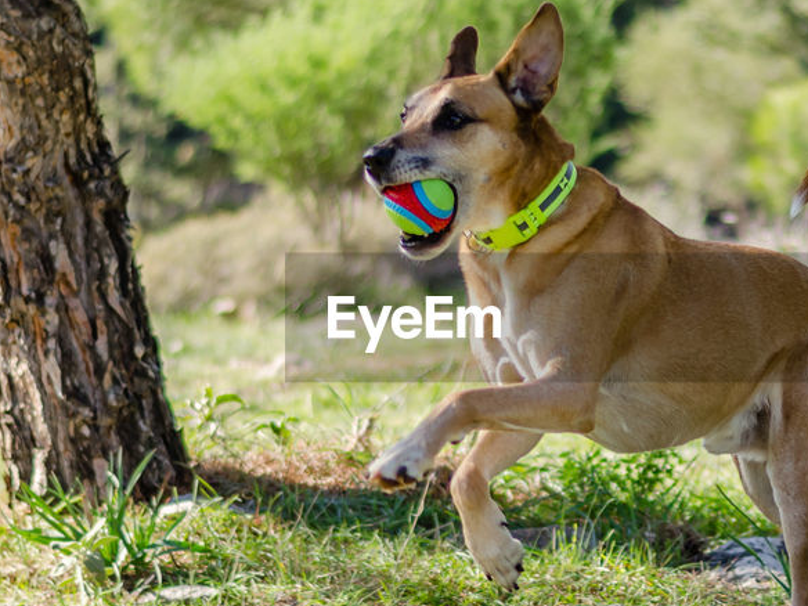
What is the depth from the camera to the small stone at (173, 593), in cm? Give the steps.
Opposite edges: (137, 597), (219, 589)
Real size across the line of sight ≈ 26.0 cm
Size in pixels = √((219 - 137)² + (597 - 589)²) = 82 px
Focal length ≈ 1470 px
Depth = focal length × real size / size in pixels = 1470 × 26.0 / 82 = 466.1 cm
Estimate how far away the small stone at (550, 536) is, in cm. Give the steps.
Opposite edges: (512, 535), (597, 537)
Real size across the line of sight ≈ 30.0 cm
Size in pixels = √((597 - 512)² + (537 - 535)²) = 85 px
Depth = focal length × real size / size in pixels = 1470 × 30.0 / 85 = 518.8 cm
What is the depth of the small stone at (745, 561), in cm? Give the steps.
Opposite edges: (702, 557), (785, 560)
Real size across the line of sight ≈ 28.5 cm
Size in pixels = √((785 - 702)² + (560 - 557)²) = 83 px
Depth = focal length × real size / size in pixels = 1470 × 28.5 / 83 = 504.8 cm
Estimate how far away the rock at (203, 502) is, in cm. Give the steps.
Opposite edges: (160, 507), (255, 507)
Real size across the line of sight ≈ 33.8 cm
Size in pixels = 255 - 160 = 95 px
Depth = focal length × real size / size in pixels = 1470 × 33.8 / 95 = 523.0 cm
